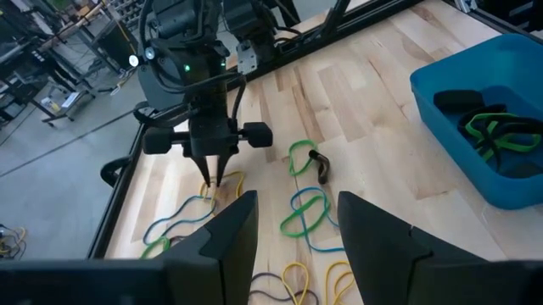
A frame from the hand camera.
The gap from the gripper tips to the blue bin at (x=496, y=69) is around 15.2 in.
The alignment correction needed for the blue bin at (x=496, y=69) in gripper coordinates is 10.8 in to the right and 1.6 in up.
